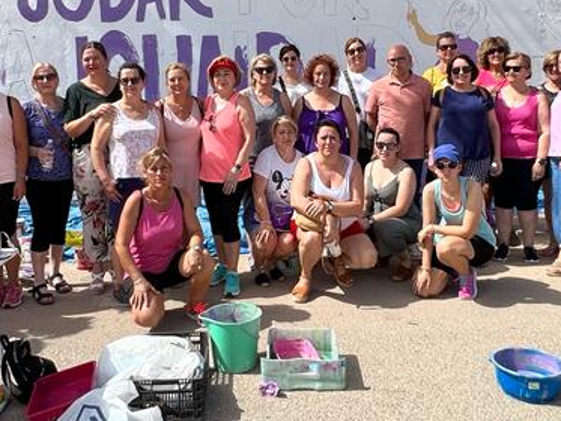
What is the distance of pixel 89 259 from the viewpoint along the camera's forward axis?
17.5 feet

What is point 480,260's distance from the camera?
204 inches

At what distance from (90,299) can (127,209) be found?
926mm

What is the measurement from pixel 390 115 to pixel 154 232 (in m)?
2.08

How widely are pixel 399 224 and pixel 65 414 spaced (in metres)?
2.74

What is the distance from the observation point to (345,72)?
22.2 ft

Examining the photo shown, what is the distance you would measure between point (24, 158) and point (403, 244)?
2722mm

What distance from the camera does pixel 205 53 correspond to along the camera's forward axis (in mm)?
7524

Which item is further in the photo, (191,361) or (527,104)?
(527,104)

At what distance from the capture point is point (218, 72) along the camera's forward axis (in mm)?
5121

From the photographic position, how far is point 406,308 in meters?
4.86

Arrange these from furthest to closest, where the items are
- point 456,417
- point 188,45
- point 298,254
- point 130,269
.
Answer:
1. point 188,45
2. point 298,254
3. point 130,269
4. point 456,417

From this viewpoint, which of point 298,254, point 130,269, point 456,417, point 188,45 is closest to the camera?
point 456,417

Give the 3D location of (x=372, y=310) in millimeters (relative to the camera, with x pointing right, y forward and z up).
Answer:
(589, 4851, -634)

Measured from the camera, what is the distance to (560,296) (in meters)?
5.06

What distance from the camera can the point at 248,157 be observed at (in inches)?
204

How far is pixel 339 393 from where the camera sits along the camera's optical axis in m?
3.69

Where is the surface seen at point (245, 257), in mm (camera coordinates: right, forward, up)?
(-299, 6195, -383)

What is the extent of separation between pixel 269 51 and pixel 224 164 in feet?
9.00

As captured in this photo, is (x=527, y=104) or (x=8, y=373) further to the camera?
(x=527, y=104)

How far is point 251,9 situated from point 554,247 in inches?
146

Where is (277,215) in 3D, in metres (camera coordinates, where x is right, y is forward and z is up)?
(-0.03, 5.28, -0.03)
